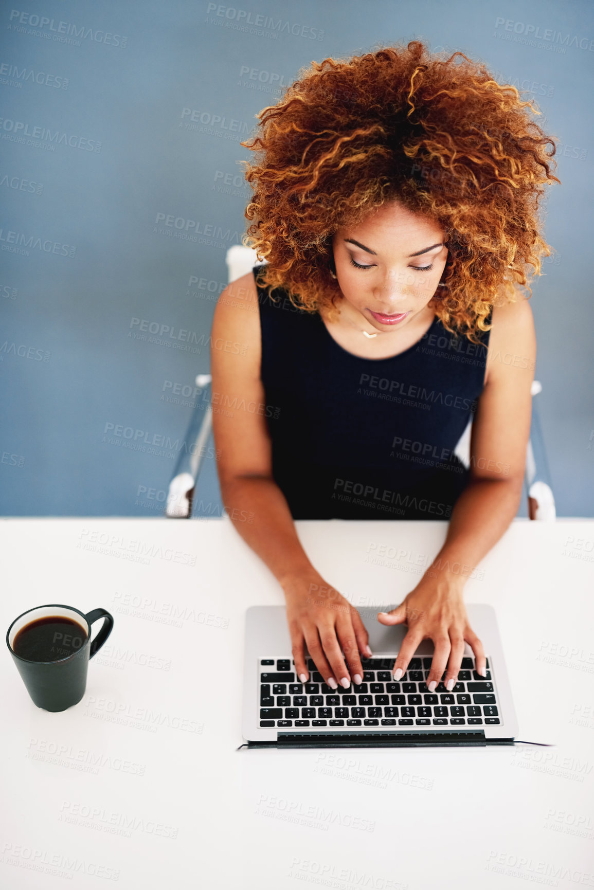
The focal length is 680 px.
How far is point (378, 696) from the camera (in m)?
0.93
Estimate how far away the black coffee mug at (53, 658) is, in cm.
89.5
